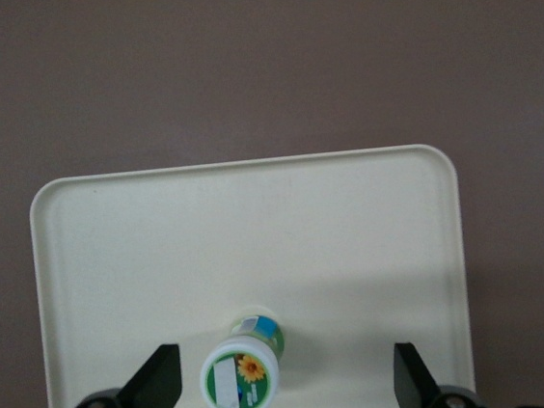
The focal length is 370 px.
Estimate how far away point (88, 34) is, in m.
0.341
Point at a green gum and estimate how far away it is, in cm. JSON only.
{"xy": [242, 378], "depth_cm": 26.0}
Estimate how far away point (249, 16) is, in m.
0.341
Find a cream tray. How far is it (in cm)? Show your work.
Position in the image: (288, 237)
Opposite edges: (41, 330), (466, 289)
Span in pixels = √((466 − 41)² + (330 − 289)²) = 427 px
True span ≈ 38.8 cm
Depth = focal length × true span ÷ span in pixels = 370 × 38.8 ÷ 427 = 33.6 cm
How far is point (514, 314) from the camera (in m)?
0.341
